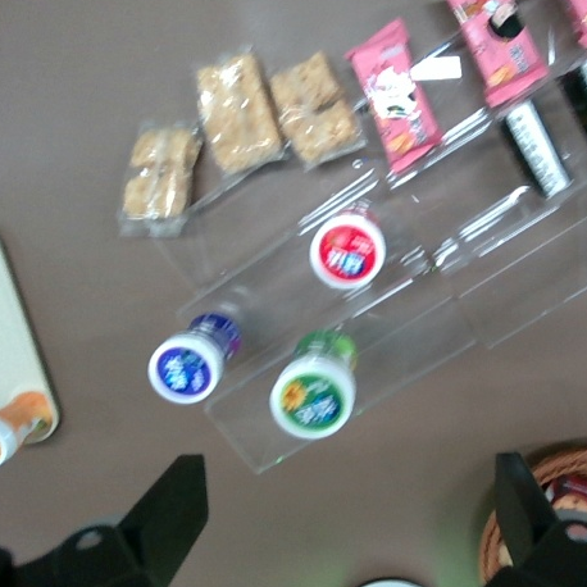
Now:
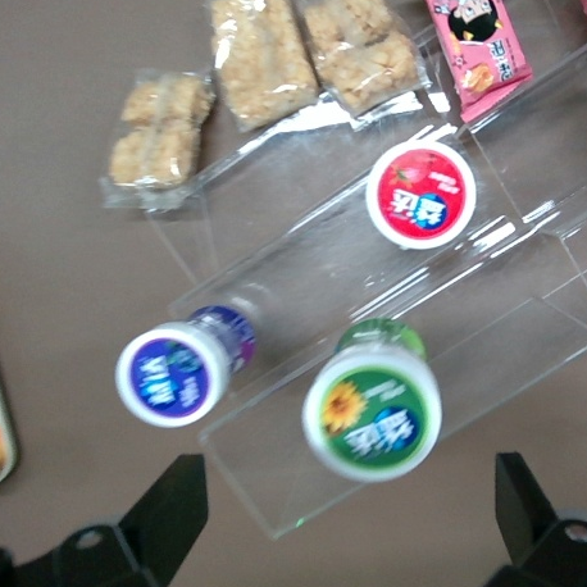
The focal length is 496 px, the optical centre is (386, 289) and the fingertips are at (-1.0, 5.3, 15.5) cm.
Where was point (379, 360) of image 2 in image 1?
[314, 369]
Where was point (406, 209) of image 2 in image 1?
[337, 264]
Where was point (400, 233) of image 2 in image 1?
[333, 279]
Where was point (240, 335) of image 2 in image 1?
[230, 335]
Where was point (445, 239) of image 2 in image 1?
[363, 282]
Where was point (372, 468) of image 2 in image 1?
[312, 431]
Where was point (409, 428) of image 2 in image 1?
[333, 408]
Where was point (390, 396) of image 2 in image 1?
[321, 390]
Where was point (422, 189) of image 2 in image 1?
[347, 251]
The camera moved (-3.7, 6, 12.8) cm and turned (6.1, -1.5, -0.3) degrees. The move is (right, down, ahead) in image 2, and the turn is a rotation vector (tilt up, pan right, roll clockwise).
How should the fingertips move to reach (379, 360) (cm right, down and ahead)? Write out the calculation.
Match in image 1: (314, 369)
Lens distortion: small
With the camera's turn undone = (314, 369) rotated by (-6.1, 1.5, 0.3) degrees = (325, 424)
Disparity in y = 424 − 360 = 64 px
Pixels from centre = 424 − 289 = 135 px
Depth = (focal length × move down − pixels from centre × move ahead) ÷ disparity = (496 × 6 − 135 × 12.8) ÷ 64 = (2976 − 1728) ÷ 64 = 1248 ÷ 64 = 19.5 cm
Right of the camera = (x − centre x) × depth ÷ focal length = (379 − 386) × 19.5 ÷ 496 = -0.3 cm
Down from the camera = (y − centre y) × depth ÷ focal length = (360 − 289) × 19.5 ÷ 496 = 2.8 cm
Offset = (right, down, depth) − fingertips = (-0.3, 2.8, 19.5) − (-1.0, 5.3, 15.5) = (0.7, -2.5, 4.0) cm
If I closed now, would that point be between the fingertips? no
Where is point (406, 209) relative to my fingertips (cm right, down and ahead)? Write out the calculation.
Match in image 1: (337, 264)
Lens distortion: small
With the camera's turn undone = (337, 264) rotated by (-6.1, 1.5, 0.3) degrees = (350, 317)
Disparity in y = 317 − 209 = 108 px
Pixels from centre = 317 − 289 = 28 px
Depth = (focal length × move down − pixels from centre × move ahead) ÷ disparity = (496 × 6 − 28 × 12.8) ÷ 108 = (2976 − 358.4) ÷ 108 = 2617.6 ÷ 108 = 24.2 cm
Right of the camera = (x − centre x) × depth ÷ focal length = (406 − 386) × 24.2 ÷ 496 = 1.0 cm
Down from the camera = (y − centre y) × depth ÷ focal length = (209 − 289) × 24.2 ÷ 496 = -3.9 cm
Offset = (right, down, depth) − fingertips = (1.0, -3.9, 24.2) − (-1.0, 5.3, 15.5) = (2.0, -9.2, 8.7) cm
If I closed now, would that point be between the fingertips? no
